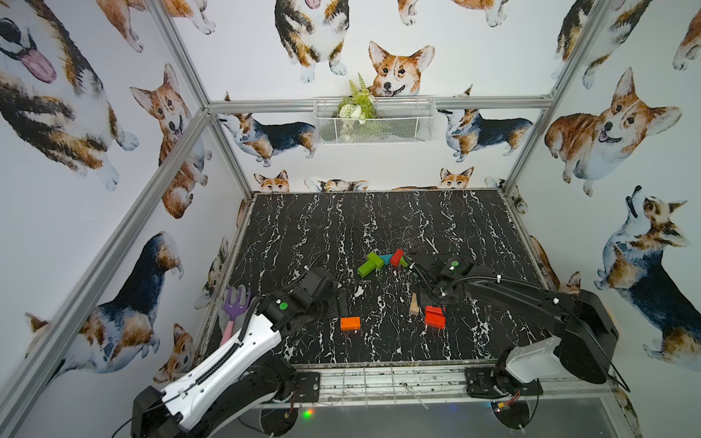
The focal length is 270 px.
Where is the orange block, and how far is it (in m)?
(348, 323), 0.851 m
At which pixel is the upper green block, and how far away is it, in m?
(376, 260), 0.990 m
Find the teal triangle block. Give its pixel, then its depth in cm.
(386, 258), 99.1 cm
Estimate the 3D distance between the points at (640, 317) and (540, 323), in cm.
43.0
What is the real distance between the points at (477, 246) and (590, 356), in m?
0.65
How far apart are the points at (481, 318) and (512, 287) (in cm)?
43.1
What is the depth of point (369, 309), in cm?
89.6
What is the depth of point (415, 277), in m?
0.67
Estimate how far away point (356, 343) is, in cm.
83.2
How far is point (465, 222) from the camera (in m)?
1.13
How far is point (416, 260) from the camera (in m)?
0.65
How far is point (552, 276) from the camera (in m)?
1.01
